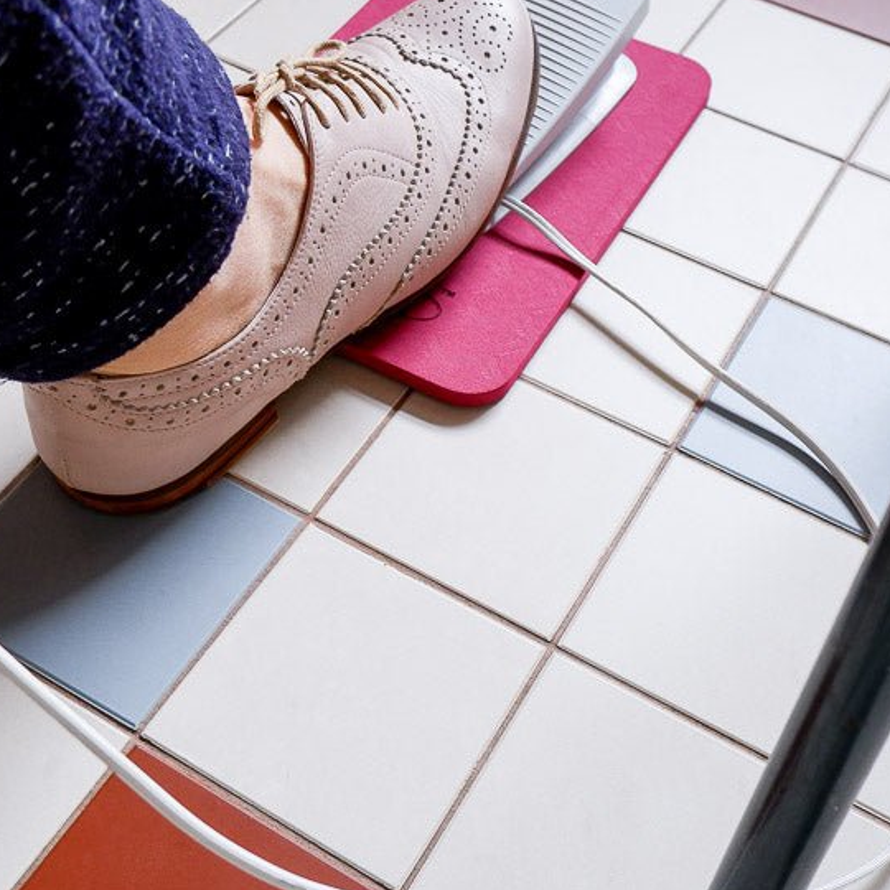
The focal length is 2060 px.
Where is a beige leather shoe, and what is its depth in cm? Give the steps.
Pixel: (351, 249)
Endpoints: (94, 506), (519, 2)
Span in the image = sqrt((519 - 94)**2 + (506 - 2)**2) = 659 px
Actual span ~ 23.4 cm
Depth = focal length * actual span / span in the image = 2060 * 23.4 / 659 = 73.1 cm
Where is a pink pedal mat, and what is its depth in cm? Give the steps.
Pixel: (513, 254)
Endpoints: (421, 389), (658, 50)
Span in the image = sqrt((658 - 421)**2 + (389 - 50)**2) = 414 px
Actual span ~ 16.2 cm
Depth = focal length * actual span / span in the image = 2060 * 16.2 / 414 = 80.6 cm
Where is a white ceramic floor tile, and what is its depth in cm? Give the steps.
Pixel: (348, 702)
Endpoints: (157, 716), (519, 686)
Span in the image = sqrt((519 - 157)**2 + (716 - 686)**2) = 363 px
Actual span ~ 12.0 cm
Depth = focal length * actual span / span in the image = 2060 * 12.0 / 363 = 68.1 cm
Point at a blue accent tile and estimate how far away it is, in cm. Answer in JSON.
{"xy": [111, 585], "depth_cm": 70.6}
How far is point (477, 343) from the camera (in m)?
0.775
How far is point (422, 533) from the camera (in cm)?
72.3
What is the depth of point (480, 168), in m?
0.775
